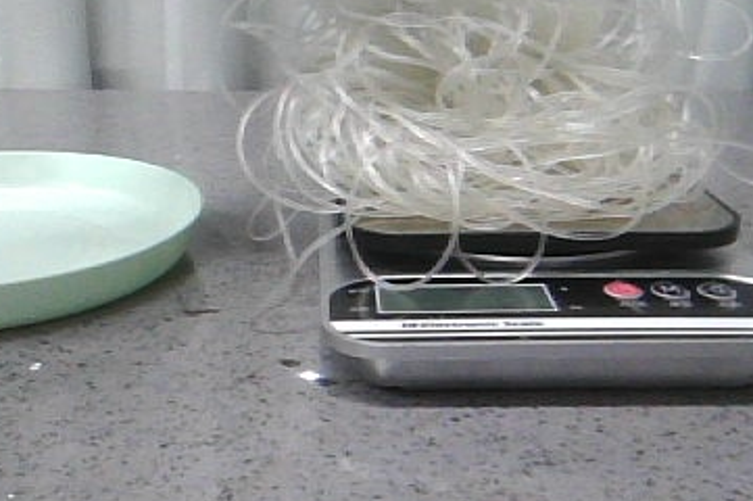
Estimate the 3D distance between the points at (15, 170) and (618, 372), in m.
0.32
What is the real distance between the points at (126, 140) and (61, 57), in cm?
9.8
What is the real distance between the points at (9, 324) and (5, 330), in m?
0.003
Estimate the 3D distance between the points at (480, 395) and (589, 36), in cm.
14.5
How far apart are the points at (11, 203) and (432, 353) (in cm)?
27.7
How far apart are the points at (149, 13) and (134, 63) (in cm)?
4.0
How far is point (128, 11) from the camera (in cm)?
80.8
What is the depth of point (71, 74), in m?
0.77
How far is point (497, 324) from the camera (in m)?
0.30
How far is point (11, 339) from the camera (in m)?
0.34
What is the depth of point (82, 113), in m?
0.78
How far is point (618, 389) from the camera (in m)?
0.30
